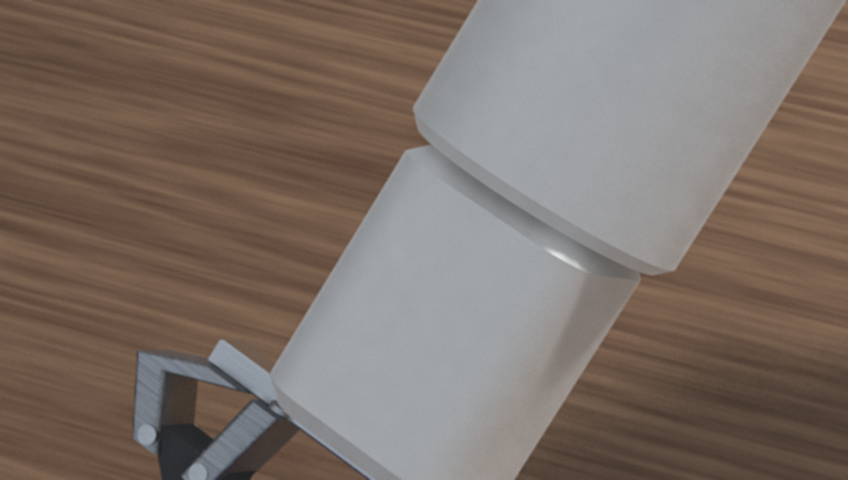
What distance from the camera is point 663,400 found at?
0.664m

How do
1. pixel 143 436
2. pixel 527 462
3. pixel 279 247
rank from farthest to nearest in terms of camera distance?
pixel 279 247 → pixel 527 462 → pixel 143 436

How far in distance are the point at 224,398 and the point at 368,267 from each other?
22.3 cm

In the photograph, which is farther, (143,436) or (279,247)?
(279,247)

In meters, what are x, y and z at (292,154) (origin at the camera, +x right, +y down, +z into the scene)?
(-0.044, -0.028, 0.740)

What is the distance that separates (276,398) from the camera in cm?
46.6

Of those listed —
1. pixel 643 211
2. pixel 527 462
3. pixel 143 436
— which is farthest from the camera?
pixel 527 462

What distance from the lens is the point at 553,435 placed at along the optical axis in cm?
65.6

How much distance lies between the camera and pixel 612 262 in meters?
0.463

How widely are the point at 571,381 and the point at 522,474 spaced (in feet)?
0.554

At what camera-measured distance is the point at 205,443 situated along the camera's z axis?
496 mm

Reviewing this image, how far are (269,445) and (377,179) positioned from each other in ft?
0.821

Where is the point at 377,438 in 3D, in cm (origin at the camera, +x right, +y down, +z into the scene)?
(-0.9, 4.0, 45.1)

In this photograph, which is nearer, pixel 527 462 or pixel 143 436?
pixel 143 436

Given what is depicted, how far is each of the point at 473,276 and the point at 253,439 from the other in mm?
68

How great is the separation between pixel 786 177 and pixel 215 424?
20.7 cm

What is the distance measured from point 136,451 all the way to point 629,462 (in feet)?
0.474

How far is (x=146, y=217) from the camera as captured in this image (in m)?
0.720

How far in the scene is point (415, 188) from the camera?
0.451m

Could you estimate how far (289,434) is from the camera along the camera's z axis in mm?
494

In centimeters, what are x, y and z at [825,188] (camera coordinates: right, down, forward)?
(13.1, -1.7, 72.5)

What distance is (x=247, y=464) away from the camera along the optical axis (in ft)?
1.608
